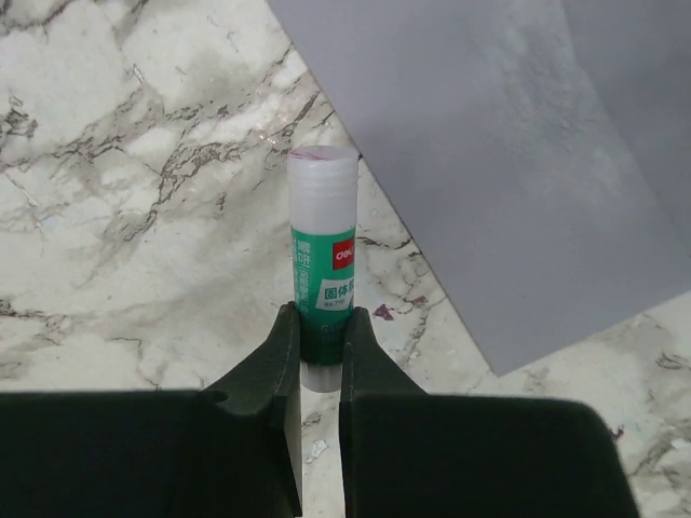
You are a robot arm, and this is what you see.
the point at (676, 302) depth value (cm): 18.6
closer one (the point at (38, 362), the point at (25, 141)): point at (25, 141)
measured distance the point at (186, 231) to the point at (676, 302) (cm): 21.8
